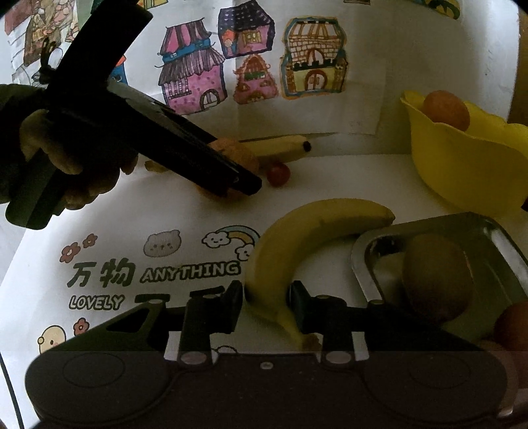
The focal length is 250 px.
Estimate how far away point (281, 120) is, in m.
0.278
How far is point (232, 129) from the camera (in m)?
0.274
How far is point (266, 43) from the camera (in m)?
0.212
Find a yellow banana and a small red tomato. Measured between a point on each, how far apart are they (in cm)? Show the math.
Yellow banana: pixel (288, 148), depth: about 24.0 cm
Small red tomato: pixel (279, 173), depth: about 26.3 cm
Offset in the image plane: about 2.3 cm
Depth offset = 26.3 - 24.0 = 2.3 cm
Straight-line distance = sqrt(offset in the image plane^2 + depth offset^2) = sqrt(2.3^2 + 2.3^2) = 3.3 cm
